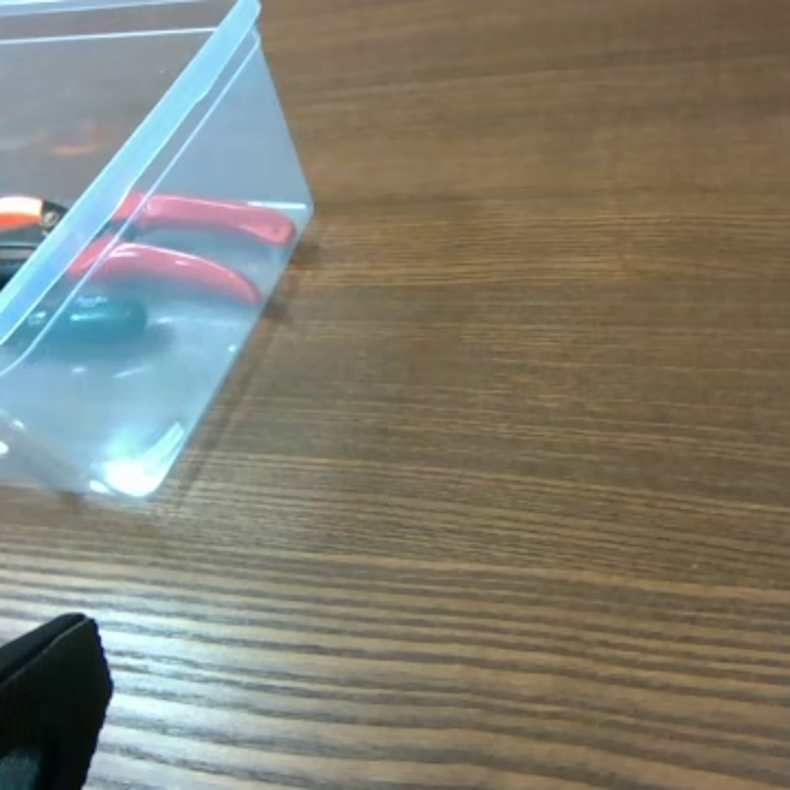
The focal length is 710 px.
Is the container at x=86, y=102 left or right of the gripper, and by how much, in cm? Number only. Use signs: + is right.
-17.6
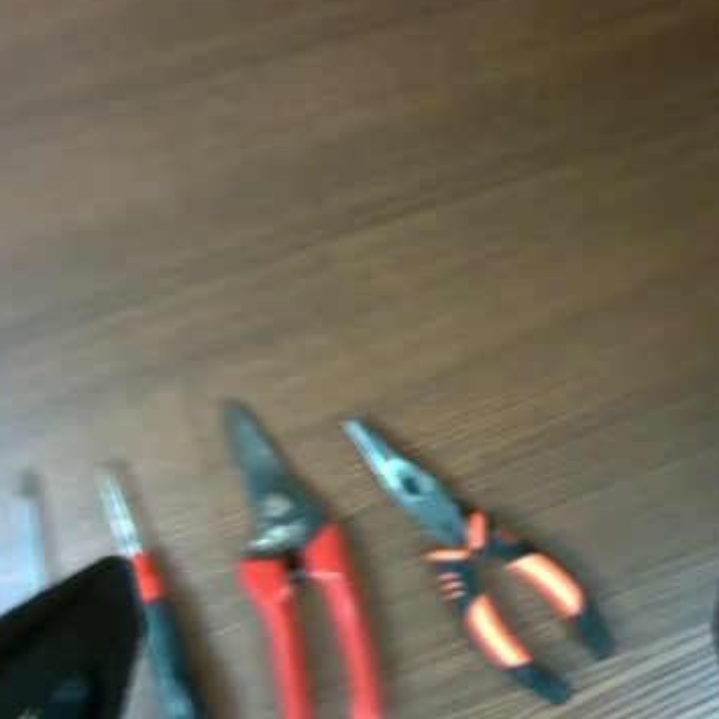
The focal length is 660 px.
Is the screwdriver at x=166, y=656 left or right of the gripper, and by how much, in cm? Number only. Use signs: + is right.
-12.1
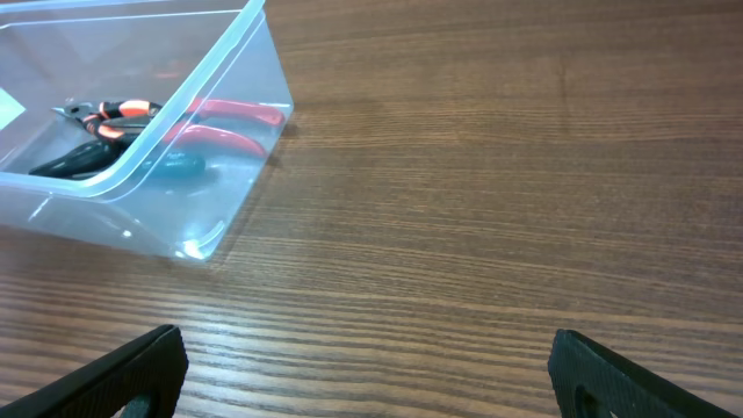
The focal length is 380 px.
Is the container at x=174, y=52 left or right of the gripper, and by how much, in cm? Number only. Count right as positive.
-17.6
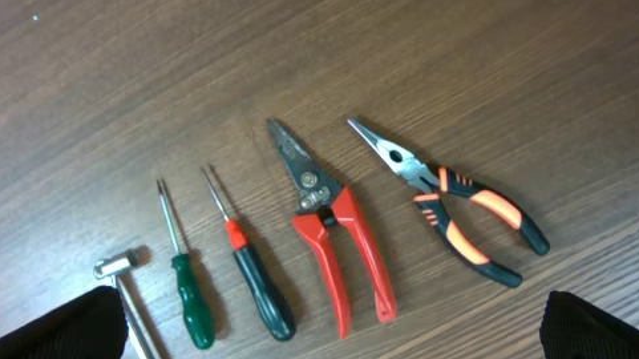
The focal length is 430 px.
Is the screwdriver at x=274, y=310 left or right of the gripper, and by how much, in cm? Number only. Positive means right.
-4.4
